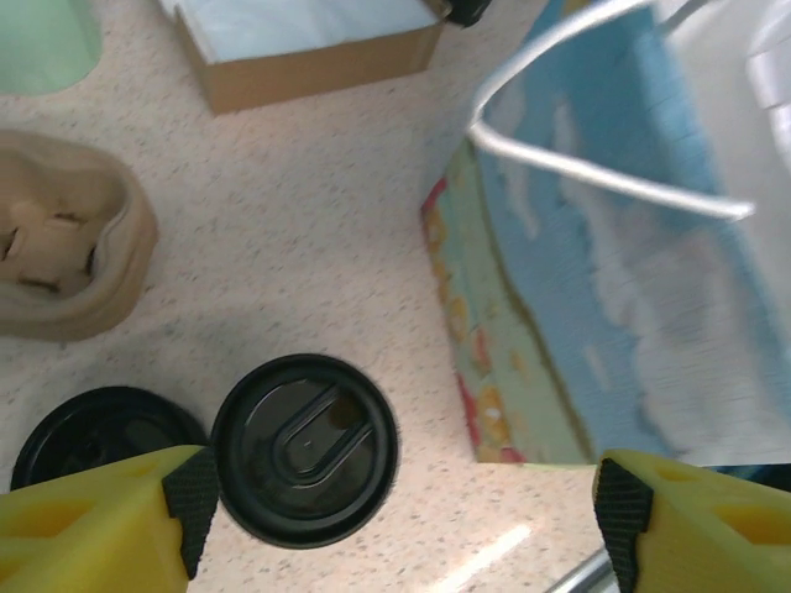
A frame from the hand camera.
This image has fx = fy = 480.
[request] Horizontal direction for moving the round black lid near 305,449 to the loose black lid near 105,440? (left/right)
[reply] left
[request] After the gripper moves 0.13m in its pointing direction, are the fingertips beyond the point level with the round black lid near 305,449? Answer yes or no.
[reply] Yes
